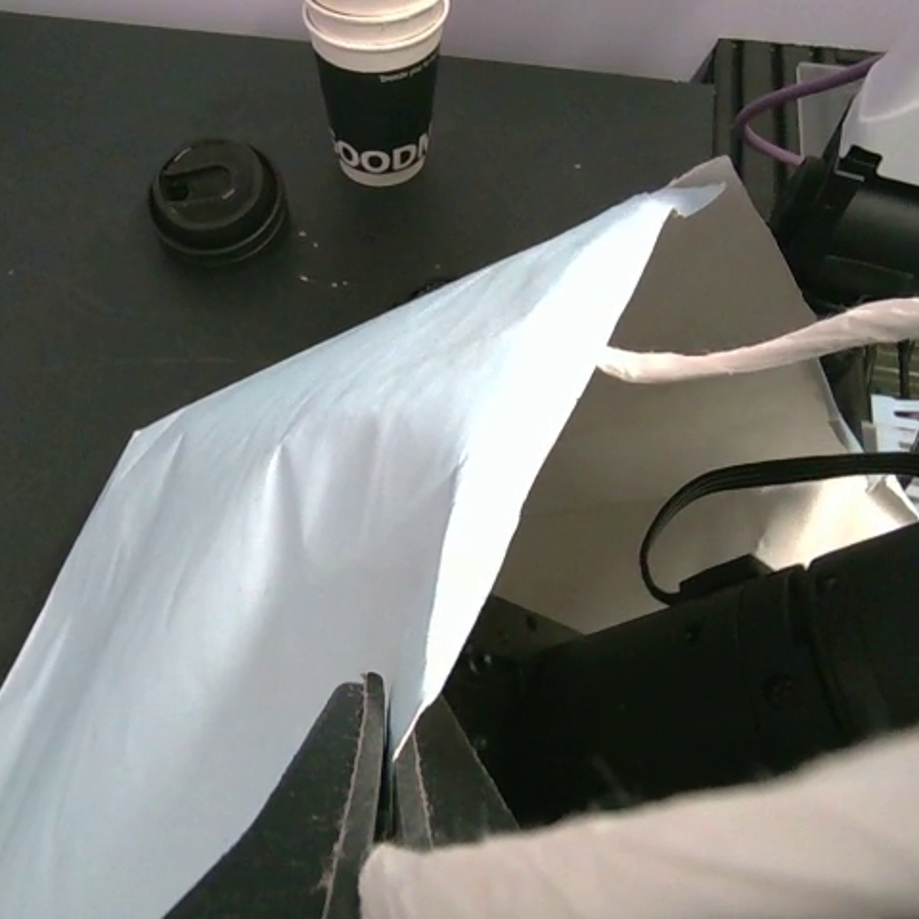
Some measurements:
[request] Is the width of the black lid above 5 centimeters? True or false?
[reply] true
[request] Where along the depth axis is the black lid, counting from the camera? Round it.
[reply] 46 centimeters
